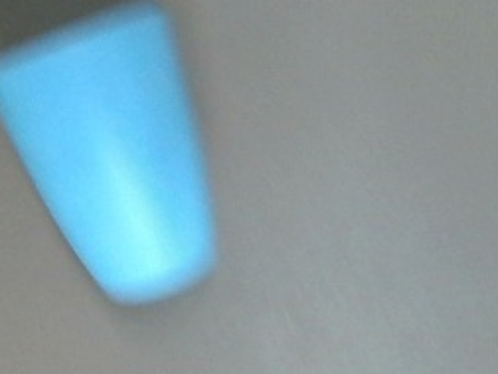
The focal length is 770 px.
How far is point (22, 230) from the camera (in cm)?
36.8
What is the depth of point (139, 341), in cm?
37.8
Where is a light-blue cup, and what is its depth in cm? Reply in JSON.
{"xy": [91, 99], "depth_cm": 28.1}
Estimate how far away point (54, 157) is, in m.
0.29
